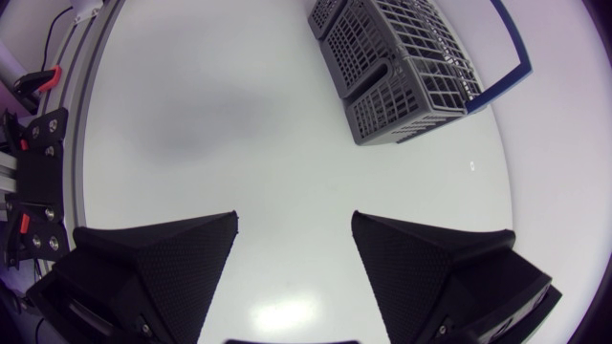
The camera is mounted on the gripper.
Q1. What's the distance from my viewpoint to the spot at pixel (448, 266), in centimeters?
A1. 4

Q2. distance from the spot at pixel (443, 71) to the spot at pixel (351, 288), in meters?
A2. 0.25

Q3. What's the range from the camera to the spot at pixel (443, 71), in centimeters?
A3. 17

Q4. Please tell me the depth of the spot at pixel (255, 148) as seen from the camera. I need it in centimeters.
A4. 22

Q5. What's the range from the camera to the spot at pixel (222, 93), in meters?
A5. 0.22

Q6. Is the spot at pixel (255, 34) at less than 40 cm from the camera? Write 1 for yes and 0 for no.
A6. 1

